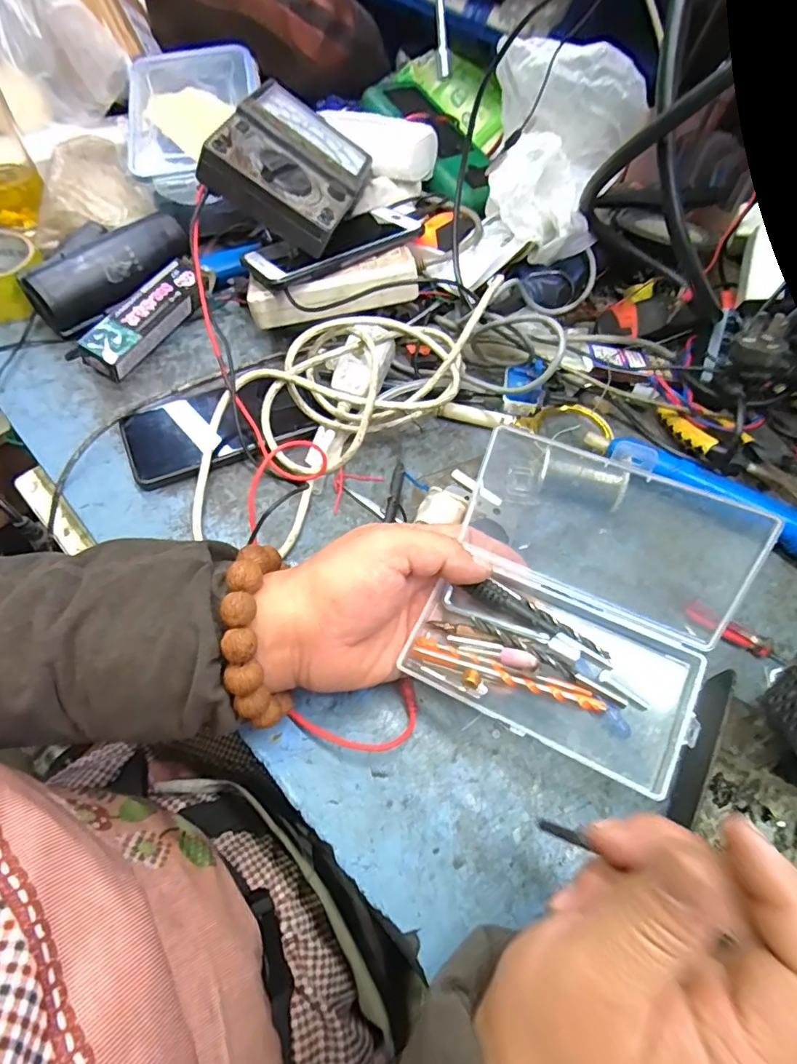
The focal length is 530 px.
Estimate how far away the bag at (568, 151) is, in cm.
44.4
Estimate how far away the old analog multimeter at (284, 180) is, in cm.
46.8
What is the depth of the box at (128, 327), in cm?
49.1
